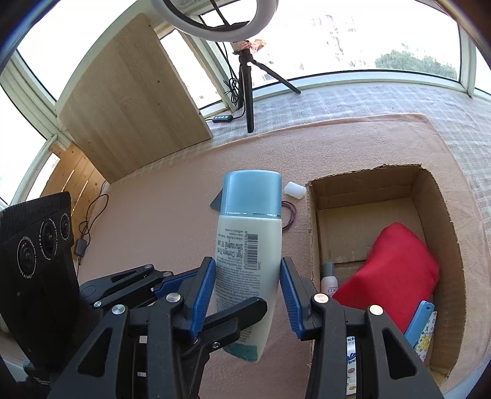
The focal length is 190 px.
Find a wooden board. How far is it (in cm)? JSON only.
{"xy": [130, 111], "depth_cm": 40.1}
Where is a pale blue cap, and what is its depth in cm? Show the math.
Position in the image: (251, 193)
Edges: (222, 191), (281, 194)
Apparent size = √((281 − 222)² + (194 − 191)²) = 59 px
Actual size ≈ 3.8 cm
Distance from the camera = focal length × actual size ÷ apparent size = 190 × 3.8 ÷ 59 = 12.2 cm
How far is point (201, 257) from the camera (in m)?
0.297
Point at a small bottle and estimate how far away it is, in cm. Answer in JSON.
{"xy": [248, 255], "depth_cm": 10.9}
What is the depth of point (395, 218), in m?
0.195
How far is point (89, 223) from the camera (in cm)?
59.9
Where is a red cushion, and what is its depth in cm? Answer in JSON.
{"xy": [398, 276], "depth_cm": 13.2}
